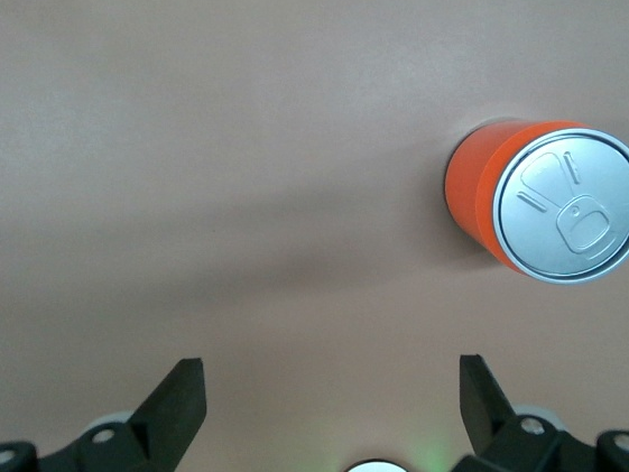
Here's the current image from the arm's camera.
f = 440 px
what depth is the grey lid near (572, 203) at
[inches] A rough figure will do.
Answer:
~18 inches
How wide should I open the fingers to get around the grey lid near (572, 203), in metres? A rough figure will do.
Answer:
~0.16 metres
